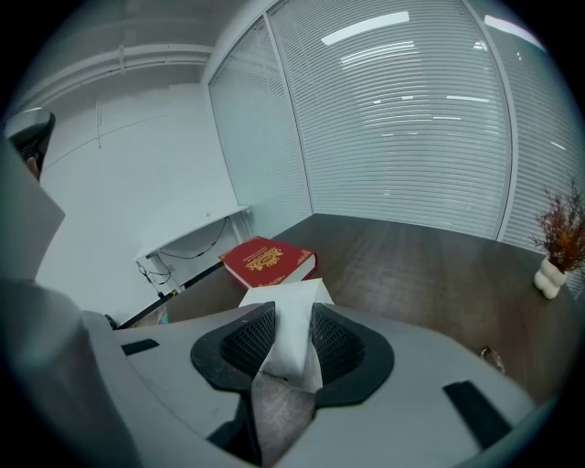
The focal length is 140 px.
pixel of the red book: <268, 260>
